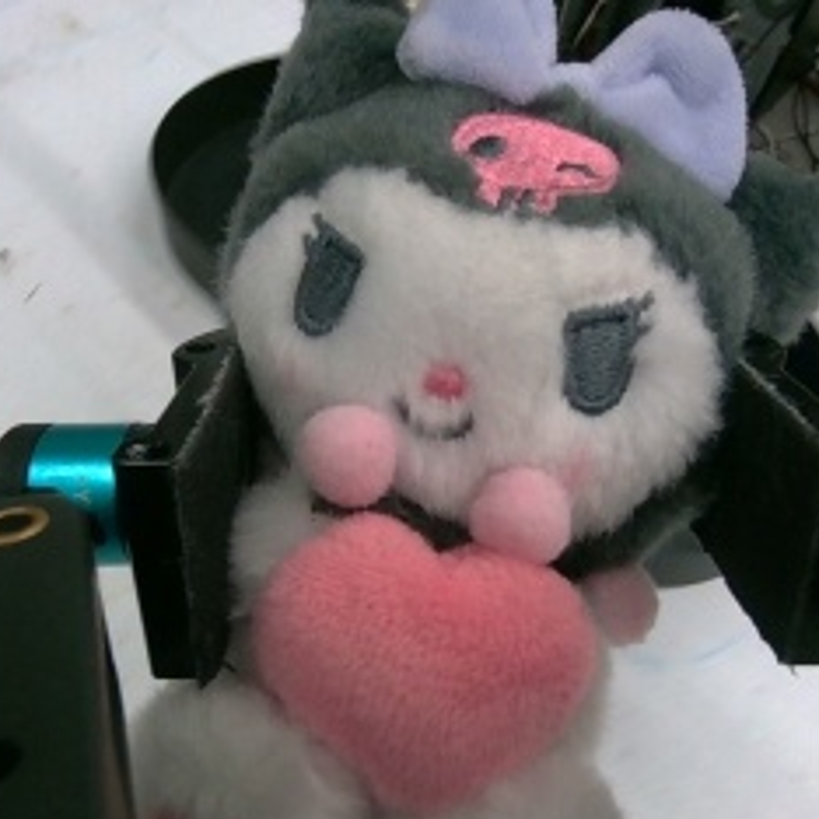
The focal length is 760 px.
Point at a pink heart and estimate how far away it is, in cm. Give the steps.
Position in the image: (421, 645)
Endpoints: (311, 542), (540, 753)
Apparent size = √((540 - 311)² + (753 - 542)²) = 311 px
Physical size ≈ 3.3 cm
Depth = focal length × physical size / apparent size = 760 × 3.3 / 311 = 8.1 cm
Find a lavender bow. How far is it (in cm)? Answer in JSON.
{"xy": [663, 82], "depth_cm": 9.8}
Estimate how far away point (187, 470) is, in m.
0.079
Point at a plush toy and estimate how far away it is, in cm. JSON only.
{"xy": [519, 246], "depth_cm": 8.6}
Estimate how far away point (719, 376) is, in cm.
9.4
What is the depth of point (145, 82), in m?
0.379
